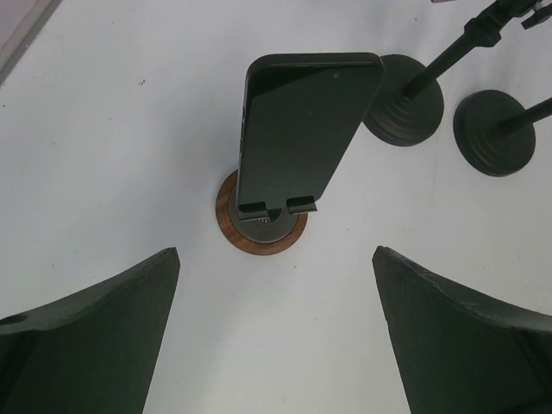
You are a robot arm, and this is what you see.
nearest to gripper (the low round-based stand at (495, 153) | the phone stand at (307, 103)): phone stand
